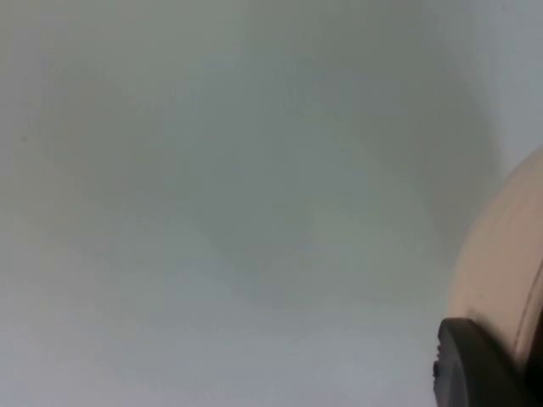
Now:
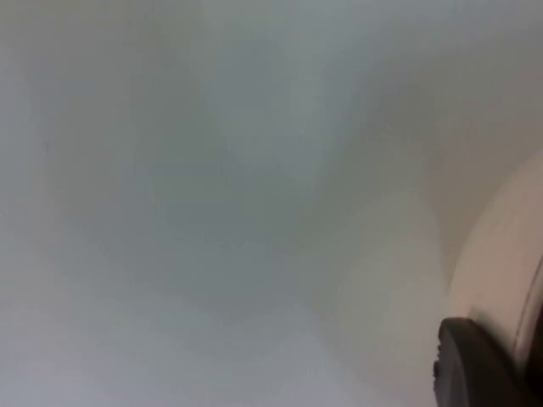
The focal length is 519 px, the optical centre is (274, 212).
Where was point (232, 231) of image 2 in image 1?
[164, 210]
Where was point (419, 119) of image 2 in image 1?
[305, 135]
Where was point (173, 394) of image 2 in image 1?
[109, 337]
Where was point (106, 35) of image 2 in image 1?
[75, 58]
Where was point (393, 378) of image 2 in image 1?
[282, 329]
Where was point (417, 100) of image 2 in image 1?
[304, 122]
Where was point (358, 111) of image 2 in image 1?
[261, 127]
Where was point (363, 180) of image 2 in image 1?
[264, 177]
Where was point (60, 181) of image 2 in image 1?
[31, 164]
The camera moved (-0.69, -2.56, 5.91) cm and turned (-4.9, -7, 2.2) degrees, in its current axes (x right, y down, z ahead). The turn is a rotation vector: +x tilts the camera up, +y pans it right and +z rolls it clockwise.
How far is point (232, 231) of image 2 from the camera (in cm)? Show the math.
Match in image 1: (164, 210)
Lens distortion: small
Without the rotation = (164, 210) rotated by (4.9, 7, -2.2) degrees = (228, 169)
Disparity in y = 169 - 231 = -62 px
Pixels from centre = 169 - 212 = -43 px
Depth = (focal length × move down - pixels from centre × move ahead) / disparity = (519 × (-2.56) - (-43) × 5.91) / (-62) = (-1328.64 - (-254.13)) / (-62) = -1074.51 / (-62) = 17.3 cm
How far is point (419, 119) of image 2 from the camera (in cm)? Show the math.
Match in image 1: (305, 135)
Lens distortion: small
Without the rotation = (305, 135) rotated by (4.9, 7, -2.2) degrees = (367, 85)
Disparity in x = 367 - 419 = -52 px
Pixels from centre = 367 - 274 = 93 px
Depth = (focal length × move right - pixels from centre × move ahead) / disparity = (519 × (-0.69) - 93 × 5.91) / (-52) = (-358.11 - 549.63) / (-52) = -907.74 / (-52) = 17.5 cm
